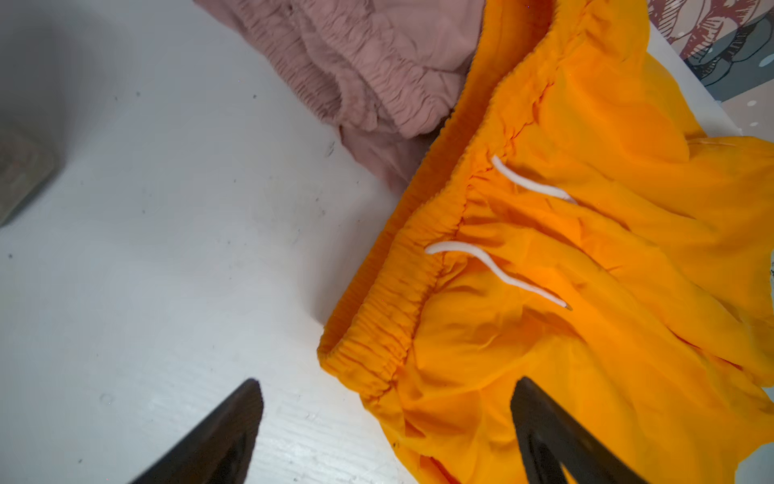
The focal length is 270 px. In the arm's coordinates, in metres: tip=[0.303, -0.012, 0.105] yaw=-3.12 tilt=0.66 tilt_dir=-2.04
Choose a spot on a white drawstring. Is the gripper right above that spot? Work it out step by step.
White drawstring: at (549, 190)
Where the gripper would land: (344, 345)
Error right in the picture ≈ 0.147 m
Error up in the picture ≈ 0.093 m
Picture right, in the arm's axes = (cos(yaw), sin(yaw)) = (cos(-3.12), sin(-3.12)) = (-1.000, -0.022)
Picture up, in the arm's axes = (-sin(yaw), cos(yaw)) = (0.022, -1.000)
Move = error right × picture right + error up × picture up = 0.147 × (-1.000, -0.022) + 0.093 × (0.022, -1.000) = (-0.145, -0.096) m
Goal = tip + move = (0.303, -0.012) + (-0.145, -0.096) = (0.158, -0.108) m
Length of the move = √((-0.145)² + (-0.096)²) = 0.174 m
Lined up (within 0.02 m)? 0.174 ≥ 0.02, so no
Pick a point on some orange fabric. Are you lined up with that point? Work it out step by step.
Orange fabric: at (654, 361)
Where the gripper would land: (344, 345)
Error right in the picture ≈ 0.262 m
Error up in the picture ≈ -0.034 m
Picture right, in the arm's axes = (cos(yaw), sin(yaw)) = (cos(-3.12), sin(-3.12)) = (-1.000, -0.022)
Picture up, in the arm's axes = (-sin(yaw), cos(yaw)) = (0.022, -1.000)
Move = error right × picture right + error up × picture up = 0.262 × (-1.000, -0.022) + (-0.034) × (0.022, -1.000) = (-0.263, 0.028) m
Goal = tip + move = (0.303, -0.012) + (-0.263, 0.028) = (0.040, 0.016) m
Length of the move = √((-0.263)² + 0.028²) = 0.264 m
Lined up (within 0.02 m)? 0.264 ≥ 0.02, so no
